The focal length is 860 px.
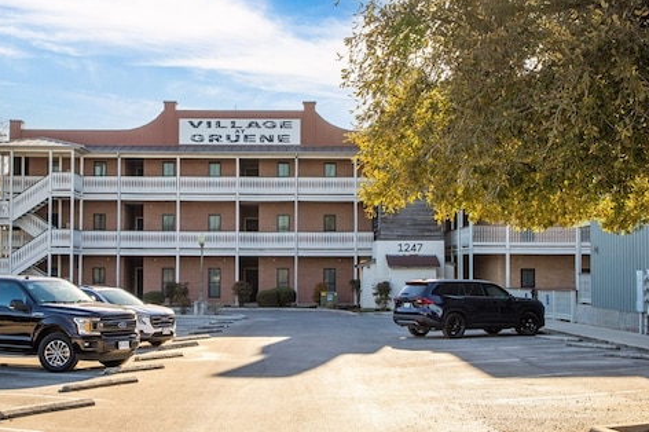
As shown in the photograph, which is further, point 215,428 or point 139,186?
point 139,186

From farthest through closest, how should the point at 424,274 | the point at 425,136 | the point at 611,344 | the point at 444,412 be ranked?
the point at 424,274 → the point at 611,344 → the point at 444,412 → the point at 425,136

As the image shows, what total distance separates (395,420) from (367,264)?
35.4m

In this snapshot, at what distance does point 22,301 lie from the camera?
54.8 feet

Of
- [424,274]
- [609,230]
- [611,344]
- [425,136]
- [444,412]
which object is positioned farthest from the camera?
[424,274]

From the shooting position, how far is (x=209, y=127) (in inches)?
2011

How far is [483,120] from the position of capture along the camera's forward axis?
8661mm

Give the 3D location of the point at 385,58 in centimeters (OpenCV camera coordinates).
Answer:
(75, -194, 1068)

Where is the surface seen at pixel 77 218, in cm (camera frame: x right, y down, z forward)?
(-1462, 12, 5078)

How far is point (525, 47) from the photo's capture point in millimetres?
8804

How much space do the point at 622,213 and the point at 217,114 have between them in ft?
133

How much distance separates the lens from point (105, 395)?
13276mm

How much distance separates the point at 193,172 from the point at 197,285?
22.1ft

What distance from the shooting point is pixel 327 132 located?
51.8m

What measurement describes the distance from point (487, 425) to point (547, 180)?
10.7ft

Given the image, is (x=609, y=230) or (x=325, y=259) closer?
(x=609, y=230)

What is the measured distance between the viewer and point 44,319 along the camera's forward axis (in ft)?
54.0

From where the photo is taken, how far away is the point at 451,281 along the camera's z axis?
85.3ft

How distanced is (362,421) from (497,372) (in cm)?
630

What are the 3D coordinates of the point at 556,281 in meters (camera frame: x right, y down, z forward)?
(13.00, 3.67, 48.95)

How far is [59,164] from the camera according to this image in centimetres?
4995

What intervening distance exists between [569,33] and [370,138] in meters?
3.58
